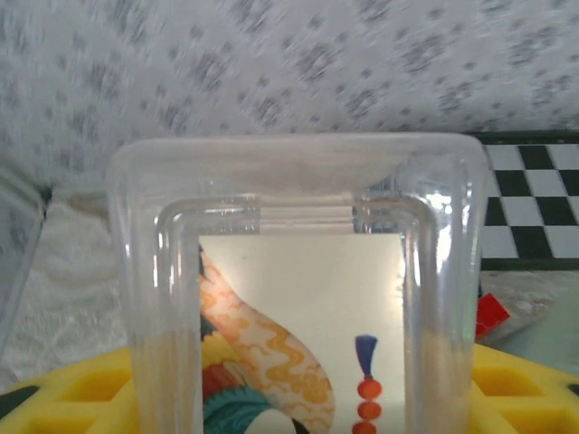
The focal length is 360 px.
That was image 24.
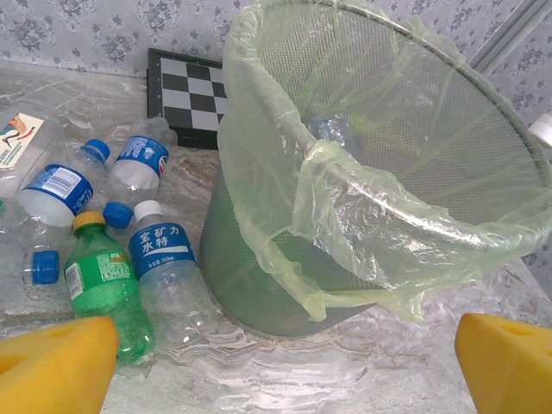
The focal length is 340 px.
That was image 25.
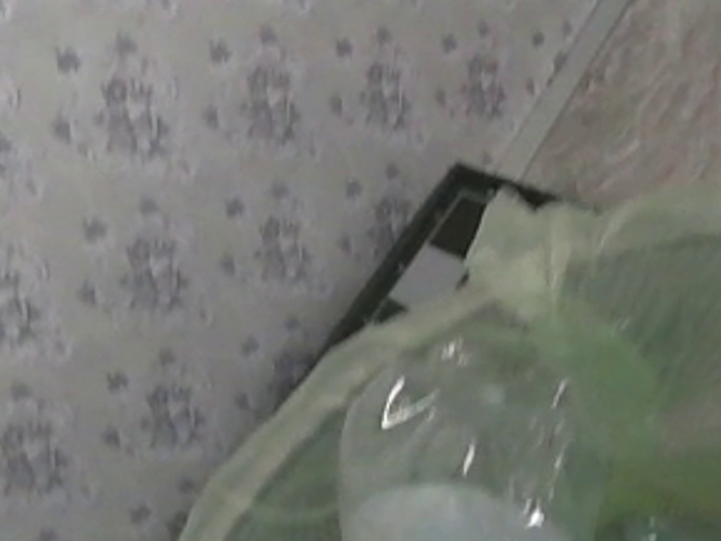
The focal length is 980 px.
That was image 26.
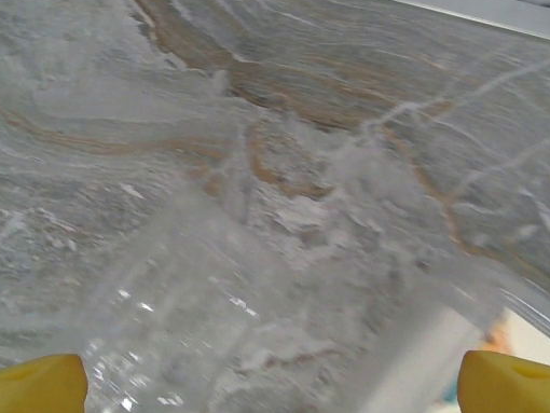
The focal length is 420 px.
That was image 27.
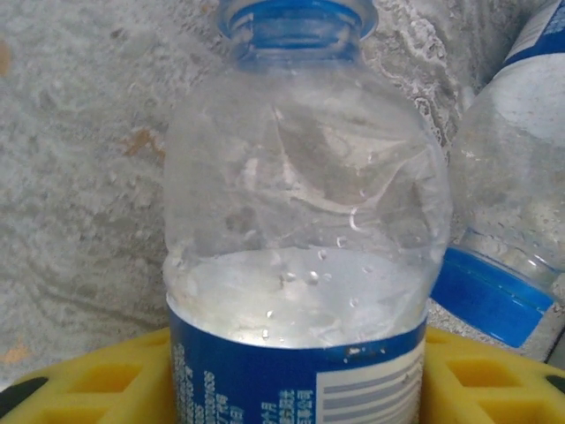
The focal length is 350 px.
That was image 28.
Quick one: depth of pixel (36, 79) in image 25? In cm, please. Roughly 48.8 centimeters from the viewpoint.
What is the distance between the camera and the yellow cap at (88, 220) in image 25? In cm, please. Close to 35.1 centimeters.
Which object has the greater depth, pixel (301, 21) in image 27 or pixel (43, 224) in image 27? Pixel (301, 21) in image 27 is farther.
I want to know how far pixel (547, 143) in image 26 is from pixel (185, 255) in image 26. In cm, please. I'd say 25.8 centimeters.
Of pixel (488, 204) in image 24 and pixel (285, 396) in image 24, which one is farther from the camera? Farther: pixel (488, 204) in image 24
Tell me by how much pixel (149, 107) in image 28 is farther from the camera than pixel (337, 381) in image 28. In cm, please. Pixel (149, 107) in image 28 is 3.5 centimeters farther back.
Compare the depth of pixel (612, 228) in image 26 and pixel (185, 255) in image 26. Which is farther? Pixel (185, 255) in image 26 is further.
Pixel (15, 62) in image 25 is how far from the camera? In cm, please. Somewhere near 49.5 centimeters.
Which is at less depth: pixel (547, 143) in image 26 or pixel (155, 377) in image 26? Pixel (155, 377) in image 26 is closest.
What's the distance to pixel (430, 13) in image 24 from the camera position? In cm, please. About 33.7 centimeters.
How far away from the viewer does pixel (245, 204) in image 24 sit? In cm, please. Its depth is about 6.3 centimeters.
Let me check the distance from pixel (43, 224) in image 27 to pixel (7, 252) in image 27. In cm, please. It comes to 2.2 centimeters.
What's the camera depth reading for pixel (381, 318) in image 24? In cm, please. 6.3 centimeters, roughly.
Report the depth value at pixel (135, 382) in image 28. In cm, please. Roughly 6.1 centimeters.
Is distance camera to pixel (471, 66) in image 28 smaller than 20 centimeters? yes
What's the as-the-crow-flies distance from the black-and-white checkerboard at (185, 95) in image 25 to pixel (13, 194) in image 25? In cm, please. That's roughly 27.5 centimeters.
